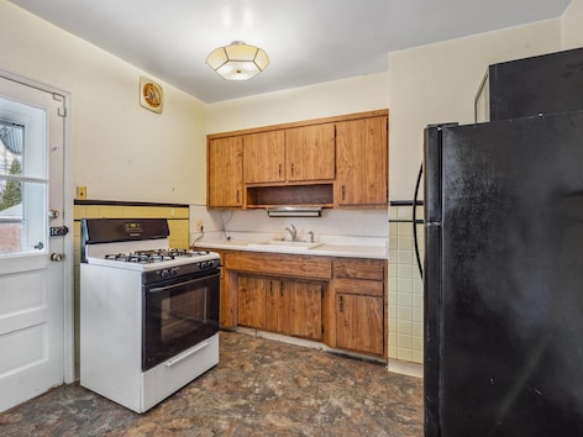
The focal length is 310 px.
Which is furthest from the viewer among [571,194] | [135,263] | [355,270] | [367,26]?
[355,270]

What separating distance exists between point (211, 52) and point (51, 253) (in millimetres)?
1871

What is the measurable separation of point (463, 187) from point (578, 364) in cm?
87

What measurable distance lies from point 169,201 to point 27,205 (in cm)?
129

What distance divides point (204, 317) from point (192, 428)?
754 mm

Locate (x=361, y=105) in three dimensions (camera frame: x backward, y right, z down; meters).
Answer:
(-3.12, 0.65, -1.10)

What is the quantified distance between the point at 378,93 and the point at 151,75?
7.11ft

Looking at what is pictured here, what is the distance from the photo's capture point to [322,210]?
346cm

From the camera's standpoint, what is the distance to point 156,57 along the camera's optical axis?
2.52 m

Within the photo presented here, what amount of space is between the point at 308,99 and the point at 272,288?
1.99 m

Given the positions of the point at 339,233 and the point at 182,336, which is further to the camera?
the point at 339,233

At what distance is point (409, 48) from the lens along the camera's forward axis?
8.62 ft

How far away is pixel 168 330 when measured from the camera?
6.62 ft

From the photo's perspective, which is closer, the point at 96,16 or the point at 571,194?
the point at 571,194

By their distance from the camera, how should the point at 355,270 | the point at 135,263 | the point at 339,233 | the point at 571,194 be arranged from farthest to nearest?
1. the point at 339,233
2. the point at 355,270
3. the point at 135,263
4. the point at 571,194

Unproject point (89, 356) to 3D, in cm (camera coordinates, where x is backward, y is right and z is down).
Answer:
(-205, -141, 96)

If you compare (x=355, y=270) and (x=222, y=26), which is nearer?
(x=222, y=26)

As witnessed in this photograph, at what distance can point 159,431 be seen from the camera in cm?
171

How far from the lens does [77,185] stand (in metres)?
2.20

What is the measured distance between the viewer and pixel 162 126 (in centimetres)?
299

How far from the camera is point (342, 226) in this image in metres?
3.40

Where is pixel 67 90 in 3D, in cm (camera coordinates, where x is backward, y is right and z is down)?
(-211, -164, -93)

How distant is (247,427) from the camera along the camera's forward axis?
180cm
